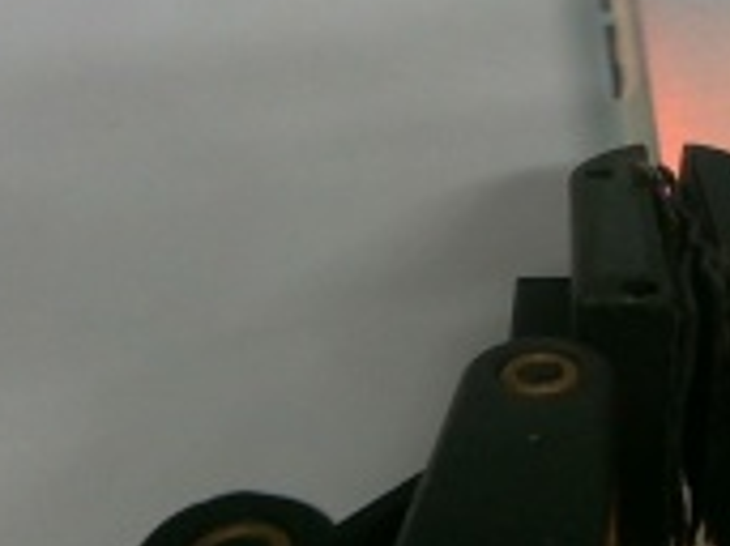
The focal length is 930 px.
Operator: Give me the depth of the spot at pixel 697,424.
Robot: Approximately 3.1 in.
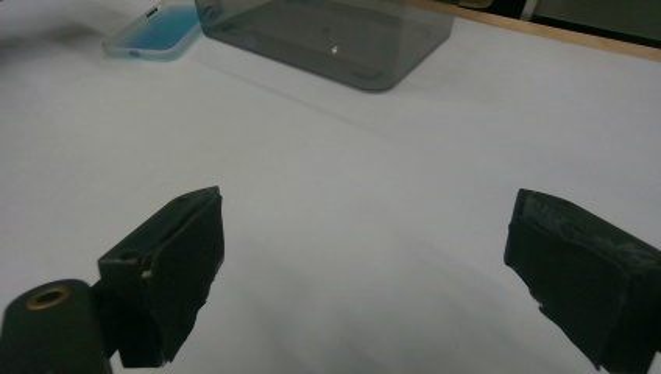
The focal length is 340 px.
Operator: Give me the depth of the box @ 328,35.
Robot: Approximately 14.0 in.
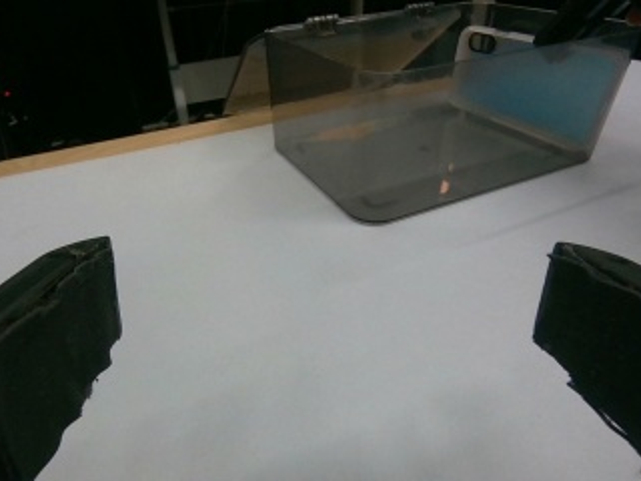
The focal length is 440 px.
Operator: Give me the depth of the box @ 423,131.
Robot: Approximately 10.4 in.
